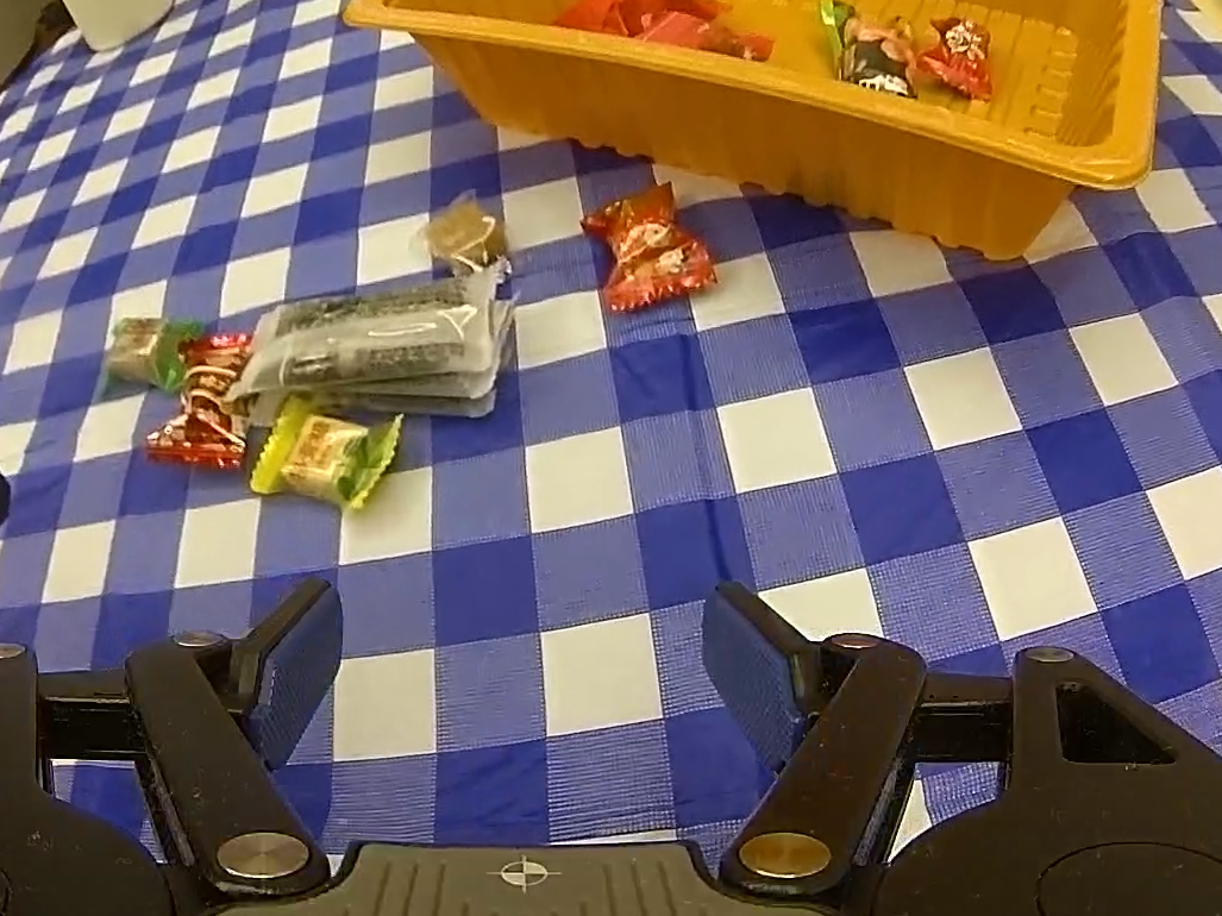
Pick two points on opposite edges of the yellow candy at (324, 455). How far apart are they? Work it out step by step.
Physical span ≈ 2.5 cm
Endpoints: (316, 499), (332, 417)
Span in pixels = √((332 - 316)² + (499 - 417)²) = 84 px
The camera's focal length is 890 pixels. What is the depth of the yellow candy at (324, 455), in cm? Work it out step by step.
Depth = focal length · physical span / span in pixels = 890 · 2.5 / 84 = 26.5 cm
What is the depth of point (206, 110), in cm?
42.7
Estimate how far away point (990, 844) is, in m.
0.054
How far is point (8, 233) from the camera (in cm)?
40.7
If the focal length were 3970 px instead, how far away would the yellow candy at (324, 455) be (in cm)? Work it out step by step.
Depth = focal length · physical span / span in pixels = 3970 · 2.5 / 84 = 118.2 cm
